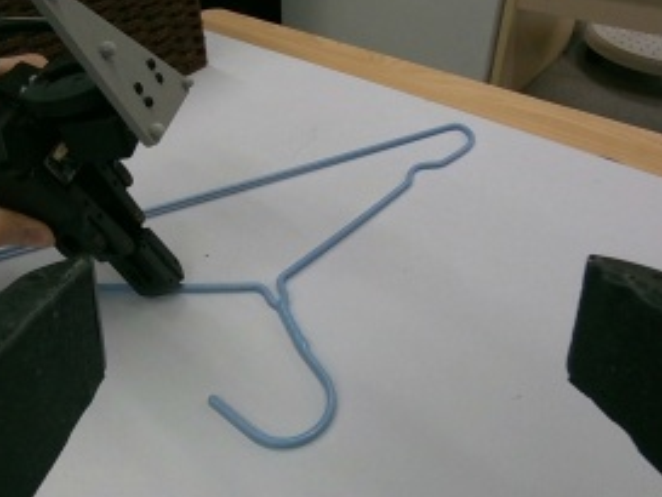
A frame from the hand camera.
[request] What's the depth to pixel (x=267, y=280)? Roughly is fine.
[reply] Its depth is about 12 in.
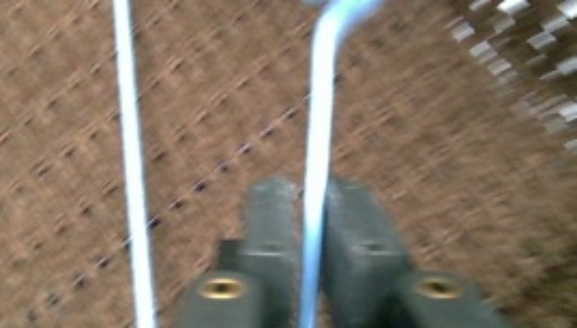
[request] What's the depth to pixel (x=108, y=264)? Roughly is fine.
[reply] Its depth is about 7 in.
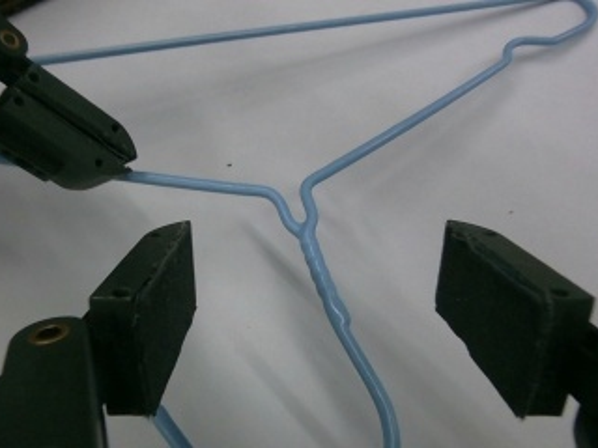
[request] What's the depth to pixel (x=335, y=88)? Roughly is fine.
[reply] Its depth is about 8 in.
